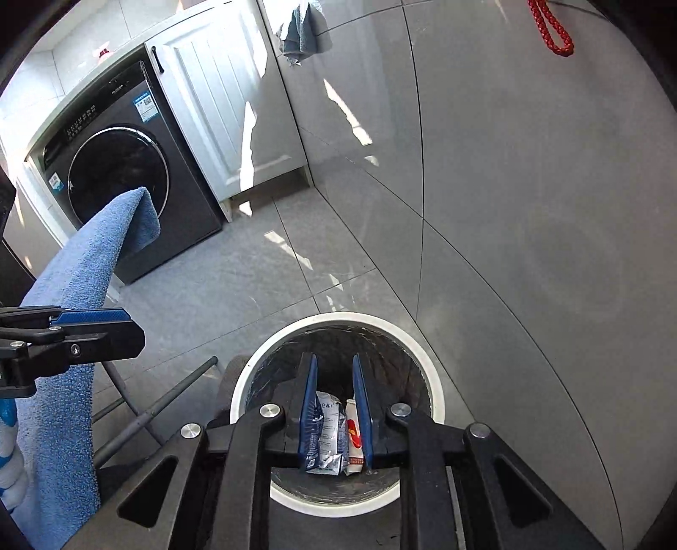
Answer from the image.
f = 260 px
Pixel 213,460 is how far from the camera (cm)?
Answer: Approximately 6 centimeters.
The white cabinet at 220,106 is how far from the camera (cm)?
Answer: Approximately 67 centimeters.
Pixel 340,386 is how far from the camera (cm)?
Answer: Approximately 43 centimeters.
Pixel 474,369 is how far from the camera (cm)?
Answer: Approximately 39 centimeters.
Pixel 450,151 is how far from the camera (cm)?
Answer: Approximately 23 centimeters.
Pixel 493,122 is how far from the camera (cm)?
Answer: Approximately 15 centimeters.
